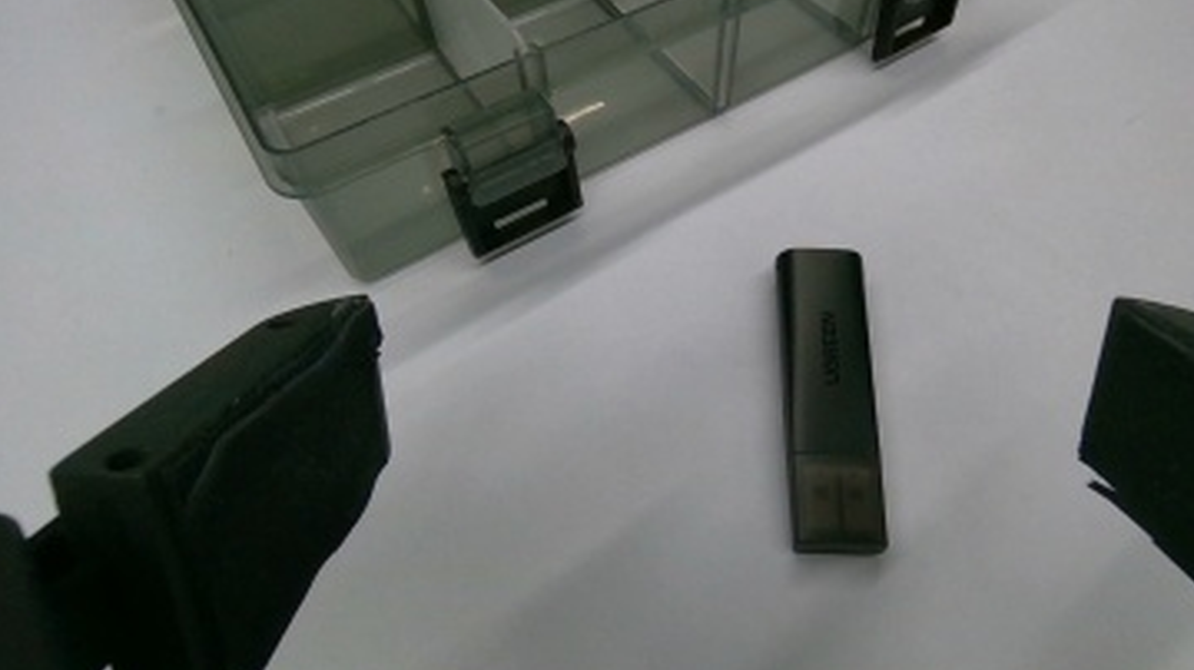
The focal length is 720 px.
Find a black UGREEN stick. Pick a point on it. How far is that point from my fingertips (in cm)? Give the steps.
Where the fingertips would meet: at (747, 331), depth ≈ 11.2 cm
Black UGREEN stick: at (827, 369), depth ≈ 13.8 cm
Forward = object depth - fingertip depth = 13.8 - 11.2 = 2.6 cm
Right of the fingertips ≈ 1.8 cm
Down from the fingertips ≈ 0.8 cm
Distance = √(forward² + right² + down²) = √(2.6² + 1.8² + 0.8²) = 3.3 cm
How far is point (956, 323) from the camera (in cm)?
15.4
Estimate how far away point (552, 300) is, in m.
0.155
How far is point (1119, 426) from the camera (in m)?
0.074
